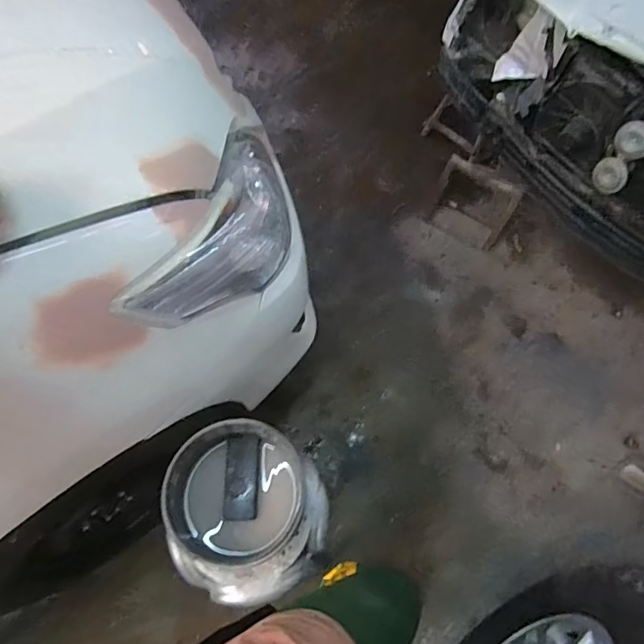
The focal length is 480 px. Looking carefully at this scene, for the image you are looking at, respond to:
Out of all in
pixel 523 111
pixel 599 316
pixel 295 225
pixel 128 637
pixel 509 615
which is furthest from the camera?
pixel 599 316

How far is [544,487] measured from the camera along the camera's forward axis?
1.490 m

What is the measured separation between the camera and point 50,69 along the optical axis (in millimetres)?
668

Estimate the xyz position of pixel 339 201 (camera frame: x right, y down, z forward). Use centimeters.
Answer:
(7.1, -49.3, 195.8)

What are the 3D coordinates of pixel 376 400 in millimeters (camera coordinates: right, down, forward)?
(190, 272, 1667)

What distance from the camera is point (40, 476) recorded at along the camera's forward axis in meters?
0.679

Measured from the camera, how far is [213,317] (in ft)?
2.630

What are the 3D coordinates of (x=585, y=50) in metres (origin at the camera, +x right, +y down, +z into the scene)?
(0.725, -0.747, 1.319)

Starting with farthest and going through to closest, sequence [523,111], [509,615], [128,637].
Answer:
1. [523,111]
2. [128,637]
3. [509,615]

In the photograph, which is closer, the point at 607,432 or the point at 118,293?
the point at 118,293

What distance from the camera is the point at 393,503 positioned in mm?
1451

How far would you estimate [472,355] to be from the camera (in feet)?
5.565

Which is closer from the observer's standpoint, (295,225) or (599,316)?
(295,225)

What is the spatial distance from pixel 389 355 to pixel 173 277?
1.145m

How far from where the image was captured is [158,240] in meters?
0.657

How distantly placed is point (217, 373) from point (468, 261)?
1304 millimetres

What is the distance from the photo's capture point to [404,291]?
6.096ft

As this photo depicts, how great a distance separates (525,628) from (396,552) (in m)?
0.385

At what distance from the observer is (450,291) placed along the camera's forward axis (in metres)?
1.793

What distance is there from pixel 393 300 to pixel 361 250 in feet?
0.838

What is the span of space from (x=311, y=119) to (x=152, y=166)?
1.714 m

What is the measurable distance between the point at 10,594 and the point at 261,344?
0.764 meters

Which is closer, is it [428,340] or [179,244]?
[179,244]
